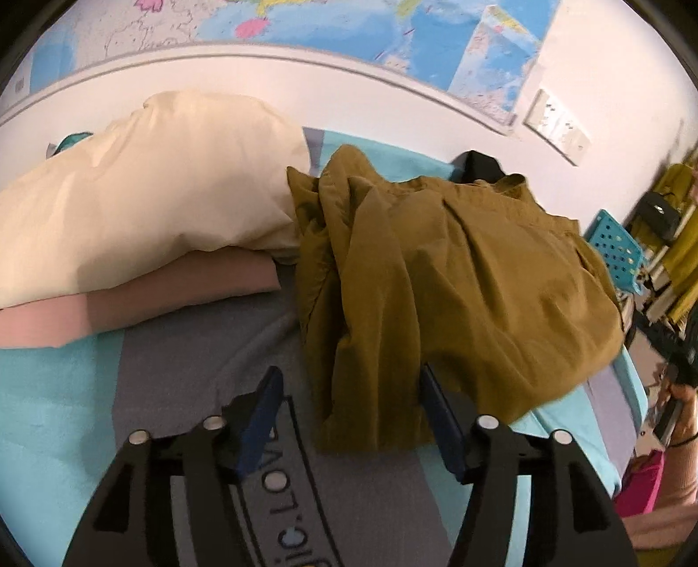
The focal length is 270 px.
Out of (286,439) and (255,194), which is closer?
(286,439)

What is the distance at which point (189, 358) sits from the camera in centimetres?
12.8

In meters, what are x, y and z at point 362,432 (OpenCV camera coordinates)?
(0.006, 0.064, 0.104)

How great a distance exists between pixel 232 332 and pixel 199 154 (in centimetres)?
11.0

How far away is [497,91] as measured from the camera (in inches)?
11.93

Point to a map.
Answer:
(349,22)

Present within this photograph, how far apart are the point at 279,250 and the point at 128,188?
10.8 cm

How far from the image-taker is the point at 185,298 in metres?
0.138

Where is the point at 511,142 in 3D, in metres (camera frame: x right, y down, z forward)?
(0.295, -0.261, 0.382)

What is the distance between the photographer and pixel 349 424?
0.351 ft

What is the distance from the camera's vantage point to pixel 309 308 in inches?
5.35

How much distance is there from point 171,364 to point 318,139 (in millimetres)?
313

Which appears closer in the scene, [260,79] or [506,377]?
[506,377]

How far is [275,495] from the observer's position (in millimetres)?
98

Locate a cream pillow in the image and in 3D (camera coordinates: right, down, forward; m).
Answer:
[141, 195], at (-0.110, -0.048, 0.107)

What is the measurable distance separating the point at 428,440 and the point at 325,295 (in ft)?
0.289

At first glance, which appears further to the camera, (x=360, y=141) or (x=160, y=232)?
(x=360, y=141)

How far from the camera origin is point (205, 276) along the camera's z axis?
14.6 cm

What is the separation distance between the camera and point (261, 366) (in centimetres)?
14.0

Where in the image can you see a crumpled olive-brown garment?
[460,279]
